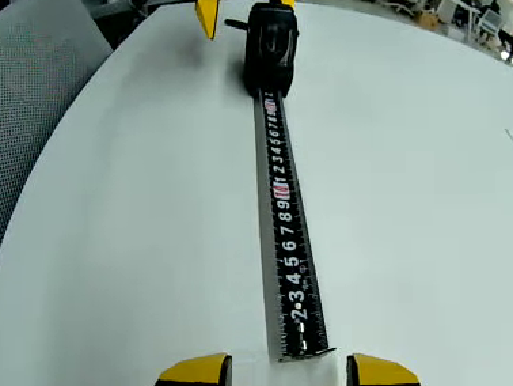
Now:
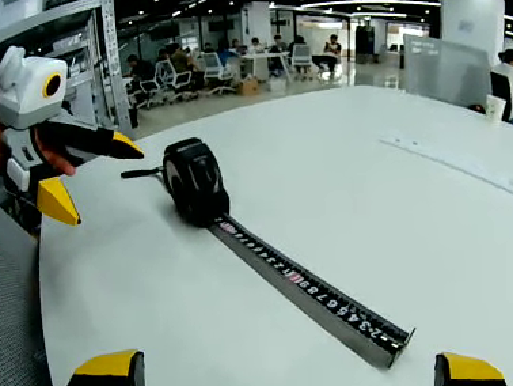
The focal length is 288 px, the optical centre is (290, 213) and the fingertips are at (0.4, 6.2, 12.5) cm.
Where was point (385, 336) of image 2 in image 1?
[304, 326]
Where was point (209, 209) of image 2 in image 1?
[262, 80]
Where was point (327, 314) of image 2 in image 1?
[271, 255]
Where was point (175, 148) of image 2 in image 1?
[260, 7]
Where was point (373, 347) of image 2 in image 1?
[281, 327]
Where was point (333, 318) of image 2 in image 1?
[272, 264]
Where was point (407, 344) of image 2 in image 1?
[320, 356]
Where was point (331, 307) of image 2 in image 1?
[284, 249]
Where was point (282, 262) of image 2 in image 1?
[285, 169]
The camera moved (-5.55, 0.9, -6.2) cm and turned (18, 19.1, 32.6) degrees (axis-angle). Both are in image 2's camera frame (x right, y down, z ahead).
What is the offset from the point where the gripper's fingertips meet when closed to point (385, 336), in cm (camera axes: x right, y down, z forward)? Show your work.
In image 1: (304, 326)
Lens distortion: too large to triangulate
Estimated depth ≈ 17.0 cm
Right of the camera ≈ 6.3 cm
Down from the camera ≈ 8.1 cm
From the fingertips = (right, down, depth) − fingertips = (6.3, 8.1, 17.0) − (0.4, 6.2, 12.5) = (5.9, 1.9, 4.5) cm
Between the fingers? no
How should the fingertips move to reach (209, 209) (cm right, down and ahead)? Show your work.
In image 1: (262, 80)
Lens distortion: noticeable, but triangulation still works here
Corrected for the turn = (262, 80) rotated by (-18, -19.1, -32.6) degrees = (121, 230)
Shift in x = 121 − 209 = -88 px
Pixels from centre = 121 − 290 = -169 px
Depth = (focal length × move right − pixels from centre × move ahead) / shift = (288 × (-5.55) − (-169) × (-6.2)) / (-88) = (-1598.4 − 1047.8) / (-88) = -2646.2 / (-88) = 30.1 cm
Right of the camera = (x − centre x) × depth / focal length = (209 − 290) × 30.1 / 288 = -8.5 cm
Down from the camera = (y − centre y) × depth / focal length = (209 − 213) × 30.1 / 288 = -0.4 cm
From the fingertips = (right, down, depth) − fingertips = (-8.5, -0.4, 30.1) − (0.4, 6.2, 12.5) = (-8.9, -6.6, 17.6) cm
Between the fingers? no
